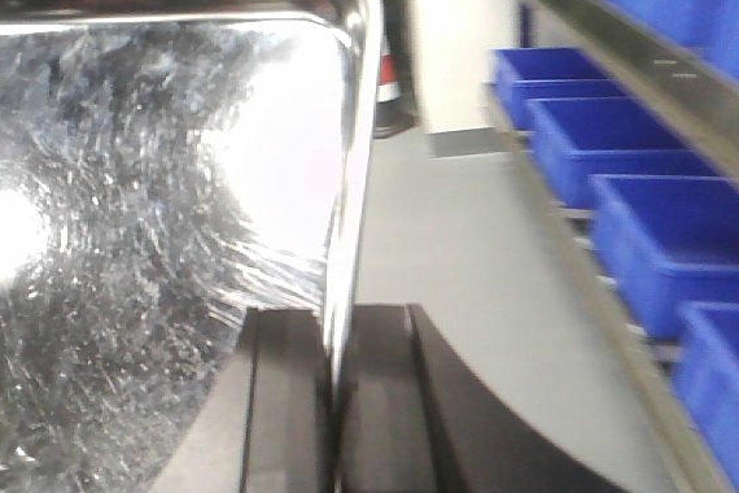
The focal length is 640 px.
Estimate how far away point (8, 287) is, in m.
0.19
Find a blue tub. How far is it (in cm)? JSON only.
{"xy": [665, 231], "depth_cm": 113.3}
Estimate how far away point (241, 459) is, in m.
0.08
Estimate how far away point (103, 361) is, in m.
0.17
